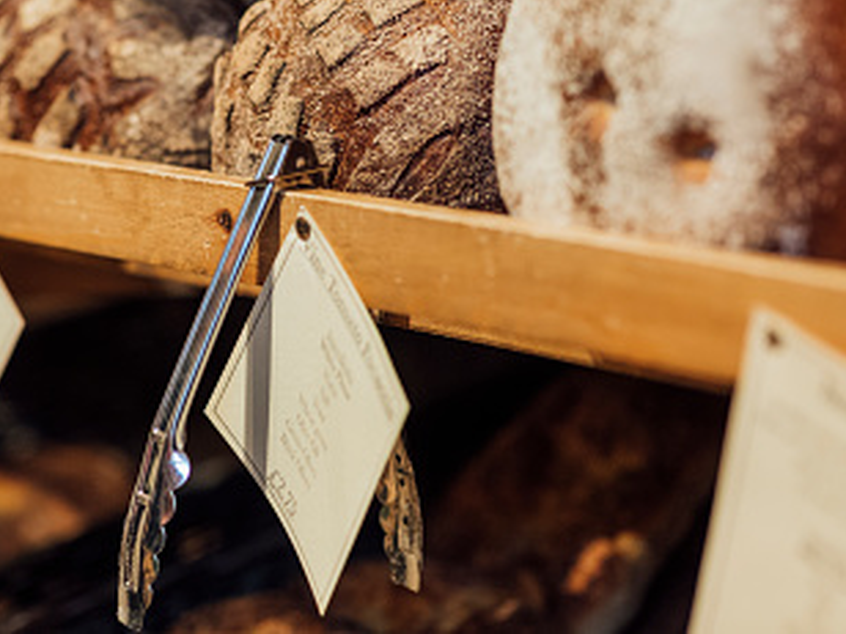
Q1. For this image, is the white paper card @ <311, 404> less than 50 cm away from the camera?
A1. No

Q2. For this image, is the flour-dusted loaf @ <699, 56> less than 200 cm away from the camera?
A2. Yes

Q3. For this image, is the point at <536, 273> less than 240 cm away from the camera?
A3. Yes

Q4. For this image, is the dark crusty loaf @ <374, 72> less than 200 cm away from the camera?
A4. Yes

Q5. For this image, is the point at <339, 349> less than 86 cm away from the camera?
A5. No

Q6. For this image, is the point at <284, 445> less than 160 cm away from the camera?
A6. Yes

